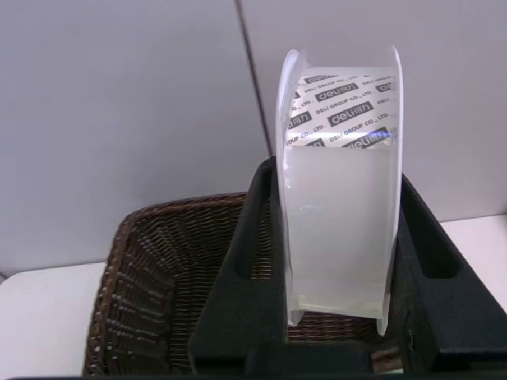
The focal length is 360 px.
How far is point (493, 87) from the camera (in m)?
0.337
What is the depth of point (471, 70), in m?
0.323
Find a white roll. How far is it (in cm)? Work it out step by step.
Pixel: (339, 118)
Opposite edges: (279, 187), (399, 191)
Size in the image = sqrt((399 - 279)^2 + (191 - 187)^2) = 120 px
Real size ≈ 4.3 cm
Distance from the camera = focal length * real size / size in the image = 360 * 4.3 / 120 = 12.9 cm
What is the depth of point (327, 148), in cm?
13.0
